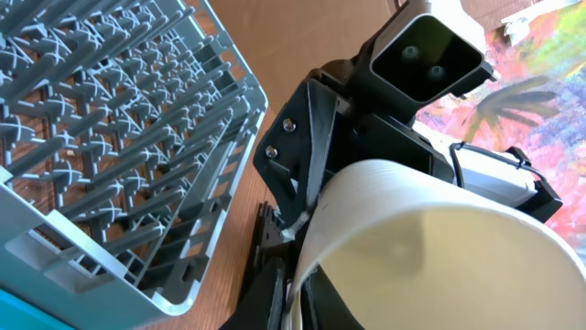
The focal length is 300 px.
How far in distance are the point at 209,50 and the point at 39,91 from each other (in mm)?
333

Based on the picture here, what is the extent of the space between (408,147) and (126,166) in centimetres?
26.4

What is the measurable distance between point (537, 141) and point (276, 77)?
3.044ft

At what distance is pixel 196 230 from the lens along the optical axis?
0.35 m

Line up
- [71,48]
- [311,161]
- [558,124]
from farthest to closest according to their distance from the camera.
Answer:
[558,124]
[71,48]
[311,161]

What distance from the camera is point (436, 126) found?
1.01 m

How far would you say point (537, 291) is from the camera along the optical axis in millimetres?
97

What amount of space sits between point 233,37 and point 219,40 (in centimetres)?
27.7

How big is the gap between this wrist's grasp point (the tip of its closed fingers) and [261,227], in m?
0.49

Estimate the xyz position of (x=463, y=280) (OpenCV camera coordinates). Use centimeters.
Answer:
(6.7, 4.5, 11.6)

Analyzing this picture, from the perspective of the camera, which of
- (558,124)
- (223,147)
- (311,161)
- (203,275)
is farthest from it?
(558,124)

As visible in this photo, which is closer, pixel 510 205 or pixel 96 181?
pixel 96 181

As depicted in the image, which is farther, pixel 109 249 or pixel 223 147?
pixel 223 147

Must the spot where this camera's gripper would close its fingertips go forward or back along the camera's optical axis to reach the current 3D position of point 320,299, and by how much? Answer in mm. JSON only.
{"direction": "back", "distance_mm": 28}

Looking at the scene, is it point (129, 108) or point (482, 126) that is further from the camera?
point (482, 126)

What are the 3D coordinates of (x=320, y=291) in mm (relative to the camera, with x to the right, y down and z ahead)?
(6, 30, 70)

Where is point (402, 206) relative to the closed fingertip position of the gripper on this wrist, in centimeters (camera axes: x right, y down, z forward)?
(2.9, -2.3, -1.8)

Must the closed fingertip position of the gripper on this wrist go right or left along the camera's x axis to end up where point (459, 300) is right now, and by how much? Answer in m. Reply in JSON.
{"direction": "right", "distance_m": 0.066}

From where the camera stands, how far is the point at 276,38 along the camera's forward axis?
0.83m

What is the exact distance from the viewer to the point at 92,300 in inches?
9.06

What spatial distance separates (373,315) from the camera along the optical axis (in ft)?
0.41

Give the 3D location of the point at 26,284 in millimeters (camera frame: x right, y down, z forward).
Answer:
(-200, 89, 220)

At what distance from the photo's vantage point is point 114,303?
232 mm

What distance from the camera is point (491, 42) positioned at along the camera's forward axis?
2.864ft

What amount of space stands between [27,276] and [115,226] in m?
0.11

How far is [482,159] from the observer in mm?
345

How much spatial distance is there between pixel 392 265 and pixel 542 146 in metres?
1.23
